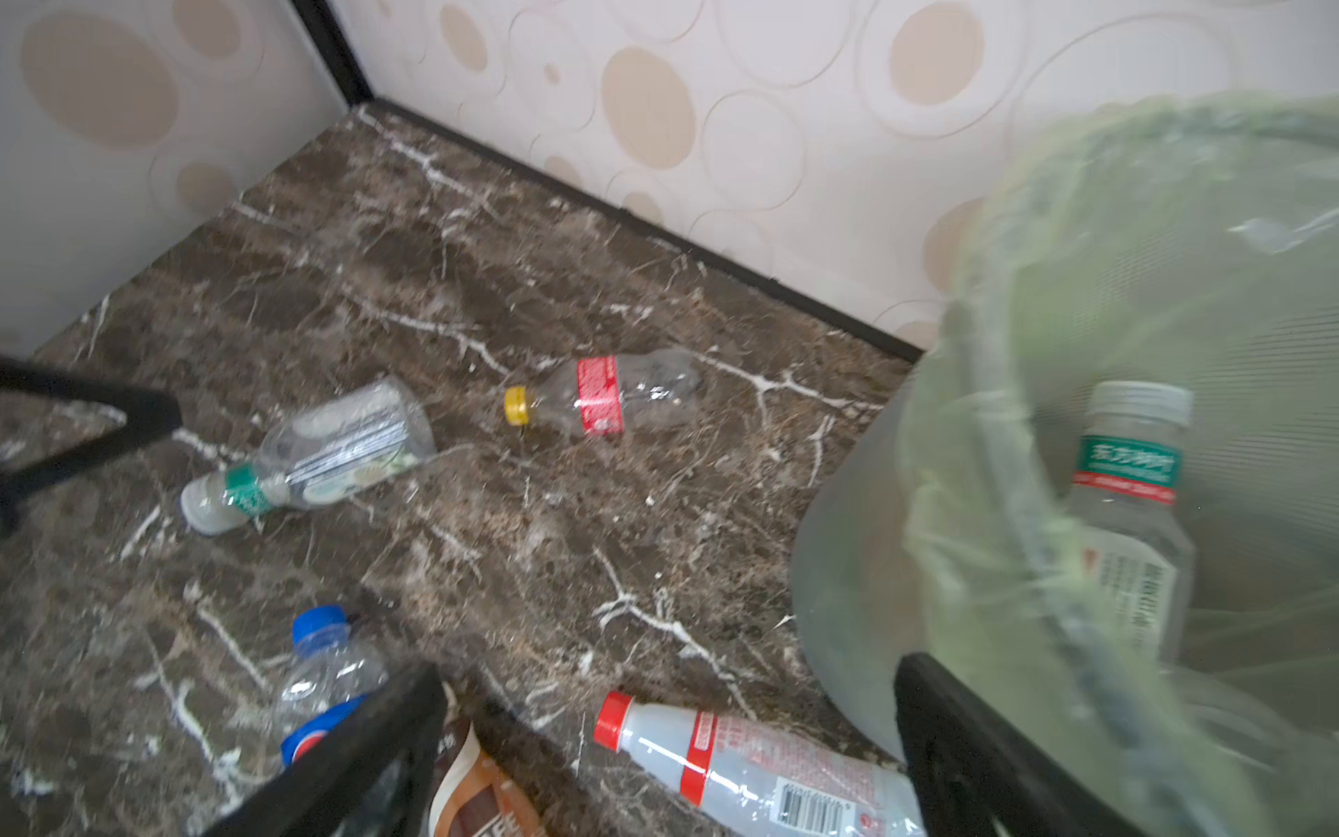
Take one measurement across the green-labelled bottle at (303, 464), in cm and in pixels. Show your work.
Physical span: about 6.5 cm
Opposite edges: (286, 422), (321, 506)
Apparent span = sqrt((321 - 286)^2 + (506 - 422)^2) = 91 px
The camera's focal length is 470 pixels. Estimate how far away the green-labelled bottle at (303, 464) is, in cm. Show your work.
Distance from the camera = focal length * physical span / apparent span = 470 * 6.5 / 91 = 33.6 cm
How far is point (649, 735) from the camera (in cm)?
29.6
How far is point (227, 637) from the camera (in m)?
0.34
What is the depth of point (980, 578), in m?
0.11
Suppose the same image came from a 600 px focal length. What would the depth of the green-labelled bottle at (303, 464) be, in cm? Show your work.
Distance from the camera = focal length * physical span / apparent span = 600 * 6.5 / 91 = 42.9 cm
